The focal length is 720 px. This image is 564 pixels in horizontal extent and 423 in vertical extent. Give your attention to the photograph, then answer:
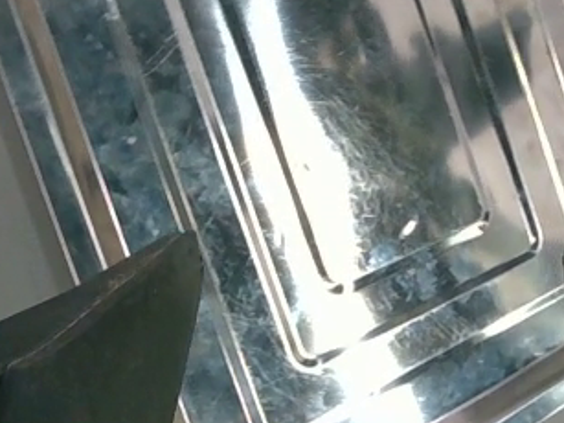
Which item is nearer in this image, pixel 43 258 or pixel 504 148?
pixel 43 258

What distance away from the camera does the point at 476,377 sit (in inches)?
12.27

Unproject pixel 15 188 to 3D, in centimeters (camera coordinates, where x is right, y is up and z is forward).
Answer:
(-8.8, 0.8, 25.3)

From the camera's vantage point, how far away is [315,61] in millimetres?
294

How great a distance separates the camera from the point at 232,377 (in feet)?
0.902

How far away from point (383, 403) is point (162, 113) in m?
0.145

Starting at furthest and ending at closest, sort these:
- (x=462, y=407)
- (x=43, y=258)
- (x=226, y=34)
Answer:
1. (x=462, y=407)
2. (x=226, y=34)
3. (x=43, y=258)

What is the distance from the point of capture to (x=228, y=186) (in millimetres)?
278

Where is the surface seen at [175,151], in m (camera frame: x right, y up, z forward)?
(-0.039, 0.022, 0.272)

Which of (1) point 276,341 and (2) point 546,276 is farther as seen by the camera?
(2) point 546,276

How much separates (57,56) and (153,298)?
16.1cm

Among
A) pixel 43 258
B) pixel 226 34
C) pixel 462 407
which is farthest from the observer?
pixel 462 407

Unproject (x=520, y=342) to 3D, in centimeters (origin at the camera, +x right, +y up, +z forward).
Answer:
(10.9, -6.0, 32.1)

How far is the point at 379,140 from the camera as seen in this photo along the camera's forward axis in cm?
30.2

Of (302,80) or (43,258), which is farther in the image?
(302,80)

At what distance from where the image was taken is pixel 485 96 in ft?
1.057

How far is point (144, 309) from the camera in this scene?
12.1cm

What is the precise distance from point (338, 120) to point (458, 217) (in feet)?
0.230

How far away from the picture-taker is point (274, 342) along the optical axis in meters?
0.282

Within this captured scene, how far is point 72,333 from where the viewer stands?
9.7cm

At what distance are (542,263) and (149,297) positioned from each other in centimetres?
25.0

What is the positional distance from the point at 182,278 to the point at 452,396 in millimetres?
201

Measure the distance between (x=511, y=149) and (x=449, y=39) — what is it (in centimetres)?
5.9
